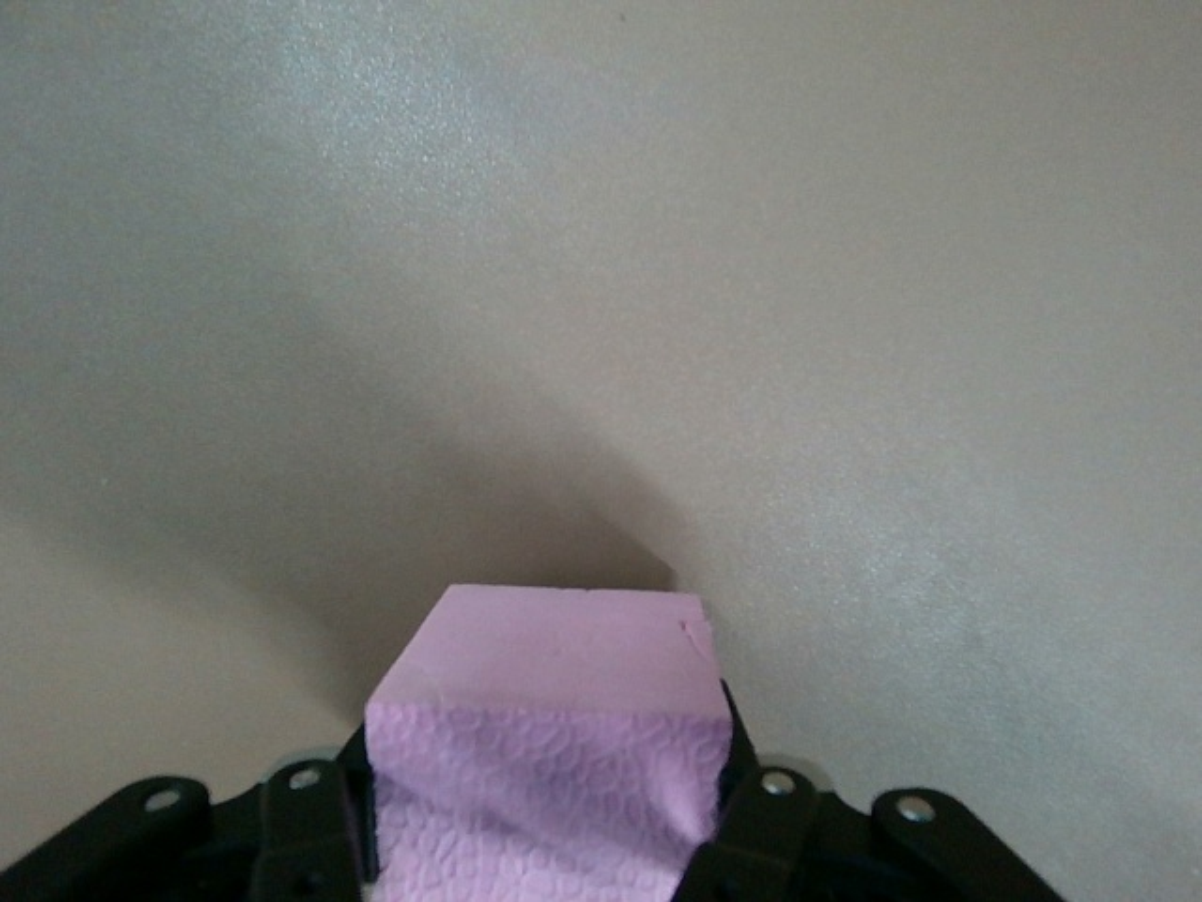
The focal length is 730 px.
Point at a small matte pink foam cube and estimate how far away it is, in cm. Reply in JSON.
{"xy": [549, 724], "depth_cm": 11.4}
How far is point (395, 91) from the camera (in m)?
0.17
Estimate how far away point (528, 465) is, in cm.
17.9
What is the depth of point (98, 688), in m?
0.19
